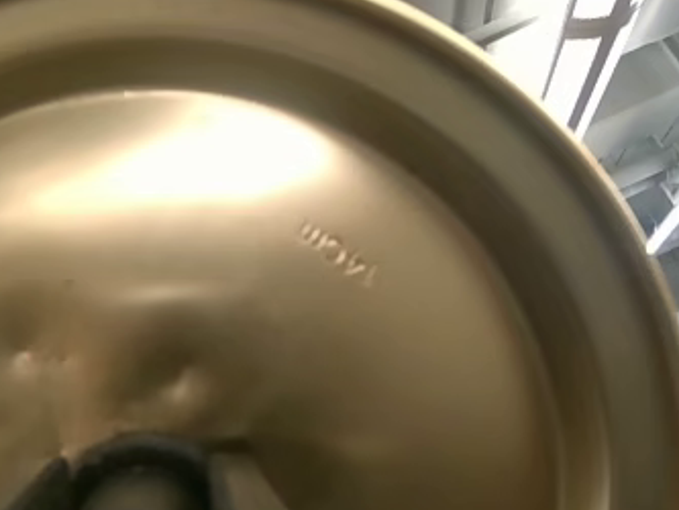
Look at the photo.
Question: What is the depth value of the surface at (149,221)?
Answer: 13.1 cm.

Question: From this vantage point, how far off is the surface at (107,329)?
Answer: 13.1 cm.

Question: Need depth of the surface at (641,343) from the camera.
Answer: 13.2 cm.

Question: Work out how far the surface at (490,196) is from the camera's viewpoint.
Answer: 13.3 cm.

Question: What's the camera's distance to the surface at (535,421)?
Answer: 13.8 cm.

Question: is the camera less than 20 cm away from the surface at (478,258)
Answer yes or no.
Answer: Yes.

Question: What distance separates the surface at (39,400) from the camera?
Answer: 13.0 cm.

